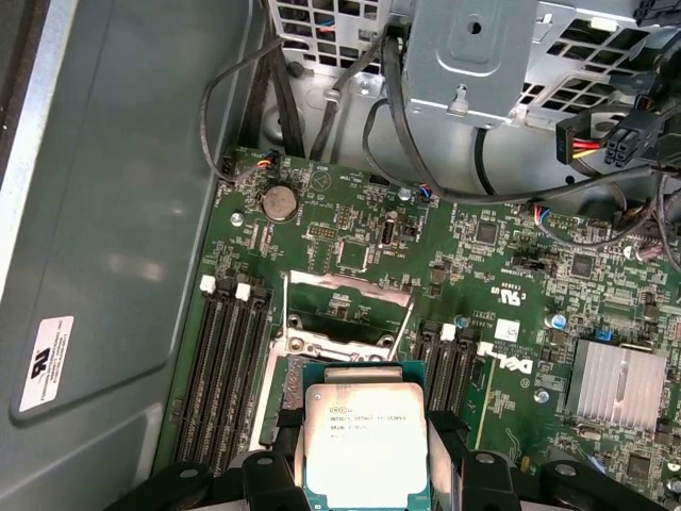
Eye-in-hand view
What is the distance between the camera and the cpu cover at pixel (345, 307)? ~247 millimeters
Please tell me the depth of the spot at (92, 50) as seen from the camera. ~128 millimeters
What's the camera depth reading for the spot at (90, 336)? ~162 millimeters
distance from camera to the spot at (354, 44)? ~233 millimeters
So how much further back is the spot at (664, 301) than the spot at (94, 266), then? ~87 millimeters
quick check: the spot at (87, 349) or the spot at (379, 312) closer to cam? the spot at (87, 349)
Can you measure the cpu cover at pixel (345, 307) to the spot at (90, 336)? ~131 millimeters
